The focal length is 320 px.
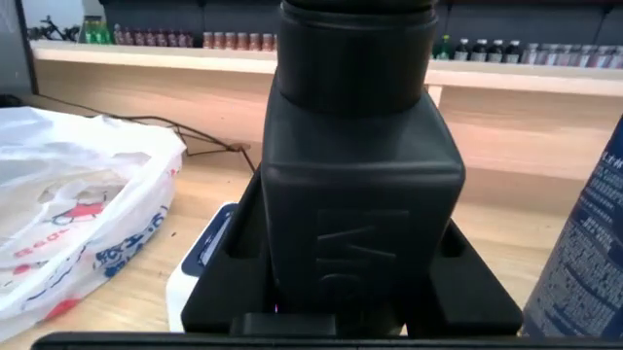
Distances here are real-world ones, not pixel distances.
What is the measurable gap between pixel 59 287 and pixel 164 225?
134 mm

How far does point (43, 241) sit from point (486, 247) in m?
0.501

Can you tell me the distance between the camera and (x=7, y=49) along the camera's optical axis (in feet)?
1.748

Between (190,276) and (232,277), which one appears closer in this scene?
(232,277)

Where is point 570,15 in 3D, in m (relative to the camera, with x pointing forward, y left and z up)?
(1.518, -1.249, 0.780)

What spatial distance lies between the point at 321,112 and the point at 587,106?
55.4 cm

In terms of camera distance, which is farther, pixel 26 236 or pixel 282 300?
pixel 26 236

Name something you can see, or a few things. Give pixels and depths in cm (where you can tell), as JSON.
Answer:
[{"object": "bag", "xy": [79, 214], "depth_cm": 39.6}, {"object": "blue tube", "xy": [589, 254], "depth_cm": 18.9}, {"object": "bottle", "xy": [462, 51], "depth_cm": 147.8}, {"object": "scanner", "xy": [200, 262]}]

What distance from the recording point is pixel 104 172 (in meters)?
0.449

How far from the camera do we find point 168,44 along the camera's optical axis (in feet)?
5.420

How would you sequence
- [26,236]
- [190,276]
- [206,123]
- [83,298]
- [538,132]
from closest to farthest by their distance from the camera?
[190,276], [83,298], [26,236], [538,132], [206,123]

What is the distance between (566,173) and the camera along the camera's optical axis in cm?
50.2

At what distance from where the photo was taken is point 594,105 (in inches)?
17.52

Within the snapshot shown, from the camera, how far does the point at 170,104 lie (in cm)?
63.9

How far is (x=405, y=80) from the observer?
0.202 feet

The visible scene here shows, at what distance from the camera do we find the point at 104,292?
0.297 meters

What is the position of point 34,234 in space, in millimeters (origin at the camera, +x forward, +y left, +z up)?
(361, 318, -67)

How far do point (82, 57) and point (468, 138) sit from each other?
66.9cm
